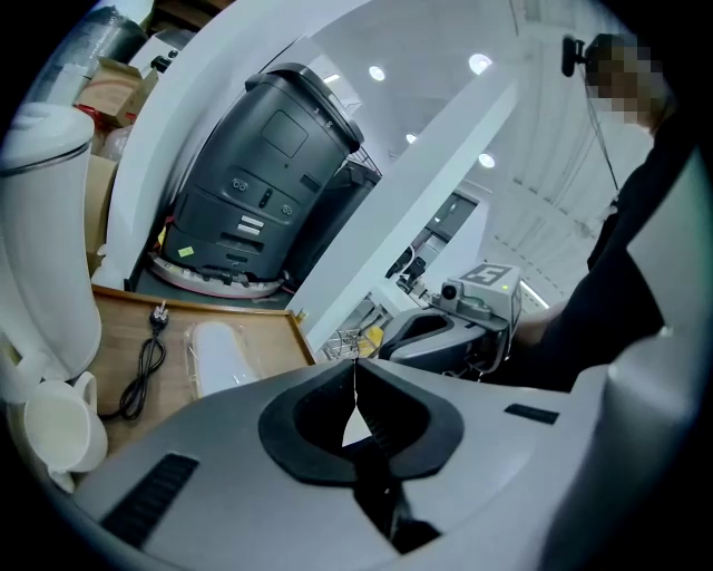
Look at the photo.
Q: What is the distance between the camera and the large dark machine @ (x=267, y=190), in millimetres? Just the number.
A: 578
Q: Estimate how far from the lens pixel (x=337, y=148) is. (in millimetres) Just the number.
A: 646
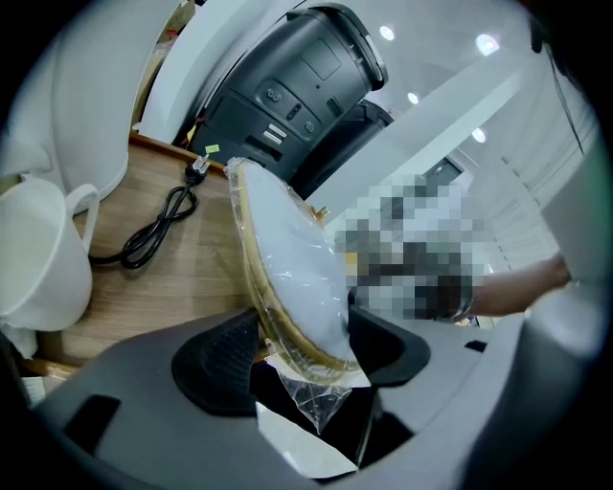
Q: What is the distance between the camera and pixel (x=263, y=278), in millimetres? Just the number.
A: 90
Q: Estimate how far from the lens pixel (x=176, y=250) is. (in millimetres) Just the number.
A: 127
